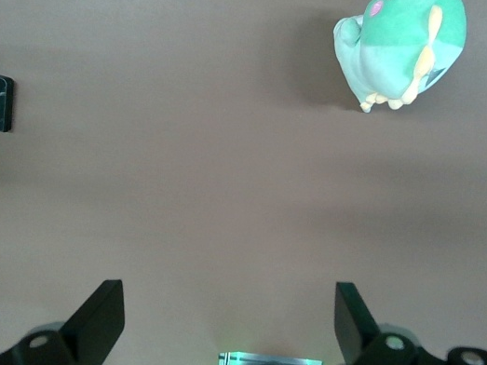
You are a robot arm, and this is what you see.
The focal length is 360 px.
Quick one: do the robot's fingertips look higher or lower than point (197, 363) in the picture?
higher

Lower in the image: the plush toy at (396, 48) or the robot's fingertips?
the robot's fingertips

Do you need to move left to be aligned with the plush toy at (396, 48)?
no

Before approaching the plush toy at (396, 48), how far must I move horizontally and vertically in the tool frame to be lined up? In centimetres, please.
right: 15.3; up: 14.7

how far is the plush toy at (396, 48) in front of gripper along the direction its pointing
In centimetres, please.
21.5

